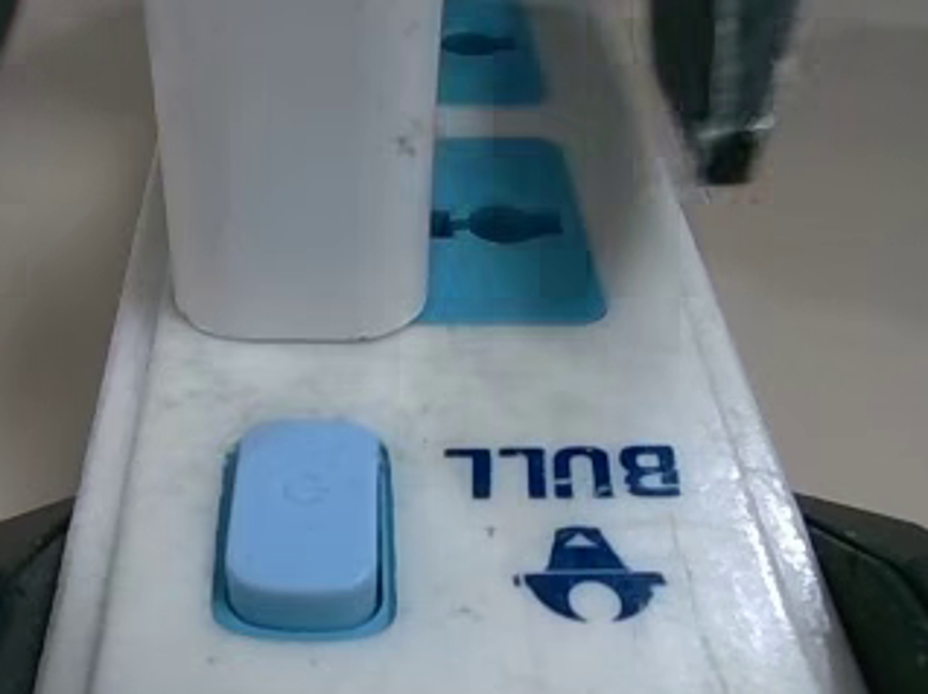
the blue switch at column 302, row 570 measured width	1.2 cm
